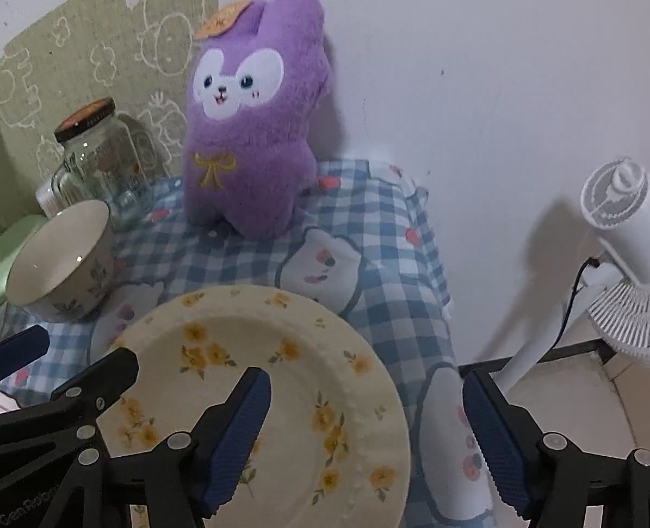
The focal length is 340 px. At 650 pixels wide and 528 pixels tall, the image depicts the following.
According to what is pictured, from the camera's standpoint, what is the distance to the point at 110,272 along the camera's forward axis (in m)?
0.240

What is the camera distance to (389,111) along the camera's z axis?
34.0 centimetres

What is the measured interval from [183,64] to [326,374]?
0.331 metres

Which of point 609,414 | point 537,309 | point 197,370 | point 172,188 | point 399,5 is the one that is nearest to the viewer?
point 197,370

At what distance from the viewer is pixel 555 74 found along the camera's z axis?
0.932ft

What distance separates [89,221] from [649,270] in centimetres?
58.9

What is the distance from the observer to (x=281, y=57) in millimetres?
223

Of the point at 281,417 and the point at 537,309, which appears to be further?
the point at 537,309

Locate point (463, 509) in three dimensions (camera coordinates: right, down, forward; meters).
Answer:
(0.072, 0.134, 0.135)

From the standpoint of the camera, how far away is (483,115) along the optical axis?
33.8 cm

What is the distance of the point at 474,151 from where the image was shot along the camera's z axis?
37.4 cm

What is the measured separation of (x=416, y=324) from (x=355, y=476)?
0.365 ft

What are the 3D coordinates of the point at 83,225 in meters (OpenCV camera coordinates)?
(-0.230, -0.040, 0.256)

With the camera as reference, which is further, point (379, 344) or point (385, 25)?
point (385, 25)

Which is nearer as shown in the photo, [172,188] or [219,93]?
[219,93]

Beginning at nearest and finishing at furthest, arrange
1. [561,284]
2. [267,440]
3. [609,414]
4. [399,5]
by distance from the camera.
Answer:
[267,440] < [399,5] < [561,284] < [609,414]

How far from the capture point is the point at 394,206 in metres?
0.312

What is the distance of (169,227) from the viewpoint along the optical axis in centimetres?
32.3

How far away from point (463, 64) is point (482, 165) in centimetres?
14.1

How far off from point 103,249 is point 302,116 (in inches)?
7.43

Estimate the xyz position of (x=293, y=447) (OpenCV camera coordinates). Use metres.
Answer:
(-0.020, 0.100, 0.165)

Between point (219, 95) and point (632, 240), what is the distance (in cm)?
40.8

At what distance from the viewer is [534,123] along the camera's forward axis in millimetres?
336
